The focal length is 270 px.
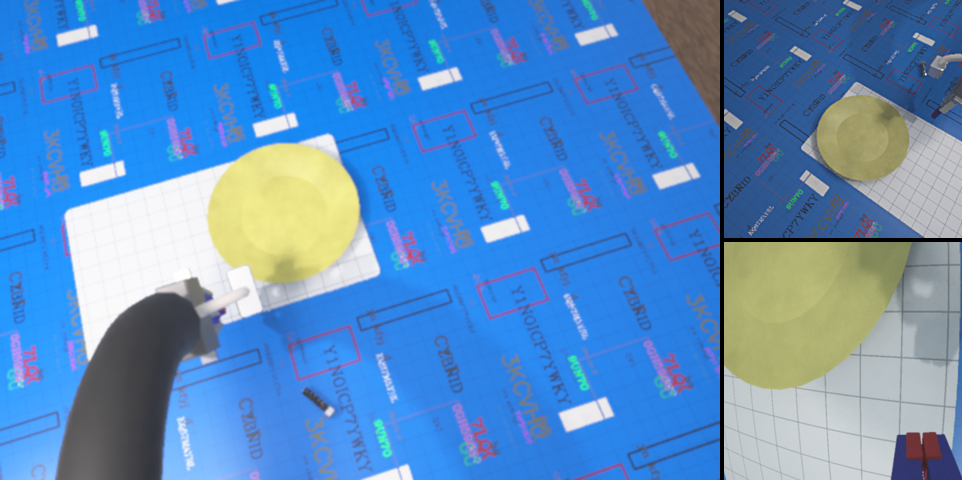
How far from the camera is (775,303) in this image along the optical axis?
8.29 inches

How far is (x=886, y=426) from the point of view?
6.90 inches

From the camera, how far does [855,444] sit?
0.19 meters

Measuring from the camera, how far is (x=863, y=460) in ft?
0.62

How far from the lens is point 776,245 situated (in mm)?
206

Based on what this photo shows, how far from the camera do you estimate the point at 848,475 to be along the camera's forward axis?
19.7cm
